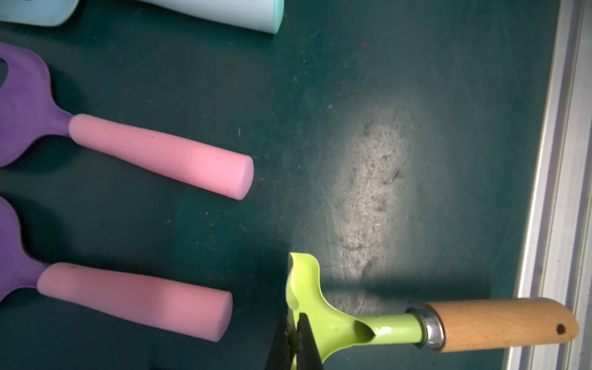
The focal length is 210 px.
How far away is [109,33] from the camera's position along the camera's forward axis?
13.2 cm

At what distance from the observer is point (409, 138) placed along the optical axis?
0.479ft

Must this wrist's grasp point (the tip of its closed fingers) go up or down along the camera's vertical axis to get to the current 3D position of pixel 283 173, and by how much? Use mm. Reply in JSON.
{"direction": "up", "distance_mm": 63}

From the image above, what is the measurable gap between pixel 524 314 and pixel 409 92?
138 millimetres

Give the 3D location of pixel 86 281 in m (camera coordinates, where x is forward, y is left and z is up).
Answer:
(0.115, 0.115, -0.046)

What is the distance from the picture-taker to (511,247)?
151mm

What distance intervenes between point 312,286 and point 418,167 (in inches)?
4.26

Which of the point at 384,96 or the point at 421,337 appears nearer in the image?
the point at 421,337

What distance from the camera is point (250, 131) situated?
0.138m

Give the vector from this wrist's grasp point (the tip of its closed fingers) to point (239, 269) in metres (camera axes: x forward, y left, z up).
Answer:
(0.040, 0.035, 0.004)

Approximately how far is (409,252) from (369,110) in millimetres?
97

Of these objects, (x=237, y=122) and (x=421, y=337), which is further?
(x=237, y=122)

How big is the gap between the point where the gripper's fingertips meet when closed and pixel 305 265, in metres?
0.020

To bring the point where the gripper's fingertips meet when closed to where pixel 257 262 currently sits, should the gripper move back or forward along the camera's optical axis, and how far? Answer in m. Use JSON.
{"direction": "forward", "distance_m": 0.041}

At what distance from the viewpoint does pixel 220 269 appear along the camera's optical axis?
0.441ft

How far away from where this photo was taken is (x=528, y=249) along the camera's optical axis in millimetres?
152

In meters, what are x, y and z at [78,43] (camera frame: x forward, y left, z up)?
(0.130, 0.135, 0.089)

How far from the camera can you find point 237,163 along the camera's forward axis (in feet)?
0.385

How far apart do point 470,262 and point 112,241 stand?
9.57 inches

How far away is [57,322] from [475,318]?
0.240 m

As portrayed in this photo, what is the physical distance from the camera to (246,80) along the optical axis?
13.8cm

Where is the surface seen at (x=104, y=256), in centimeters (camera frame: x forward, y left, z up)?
(13.0, 11.9, -3.7)

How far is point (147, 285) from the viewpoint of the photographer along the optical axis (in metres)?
0.119

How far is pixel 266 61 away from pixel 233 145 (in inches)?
2.27

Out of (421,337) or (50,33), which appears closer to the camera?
(421,337)
